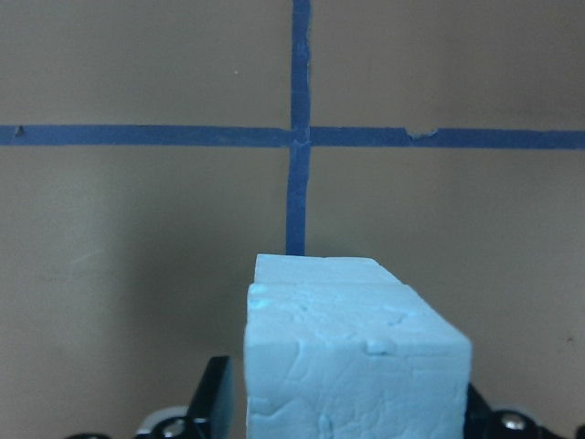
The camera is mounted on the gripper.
Of the surface at [313, 283] and the surface at [437, 205], which one is farther from the camera?
Answer:
the surface at [437, 205]
Tell me the distance from the viewpoint to the surface at [383, 86]. Roughly is fine. Say it as you would aloud.
Answer:
twenty-one centimetres
Now find how far the surface at [350, 176] is from the surface at [383, 86]. Roughly is fine. Say it as you would aloud.
Answer:
five centimetres
